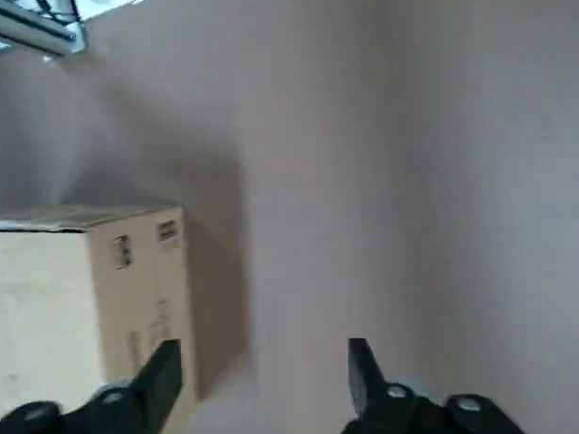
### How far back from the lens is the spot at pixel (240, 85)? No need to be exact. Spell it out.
fifty-one centimetres

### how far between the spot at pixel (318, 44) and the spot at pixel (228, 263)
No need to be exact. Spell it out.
thirty-four centimetres

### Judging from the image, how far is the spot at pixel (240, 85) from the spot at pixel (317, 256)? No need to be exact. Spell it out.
twenty-seven centimetres

